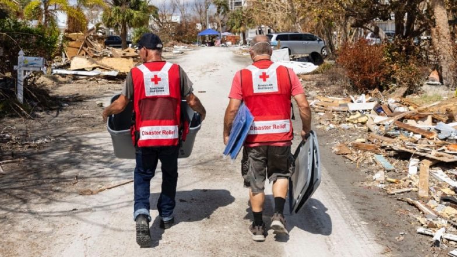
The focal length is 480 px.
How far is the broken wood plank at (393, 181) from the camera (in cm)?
640.6
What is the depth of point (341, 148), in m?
8.062
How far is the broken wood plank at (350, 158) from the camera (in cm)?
761.3
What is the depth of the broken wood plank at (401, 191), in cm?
600.4
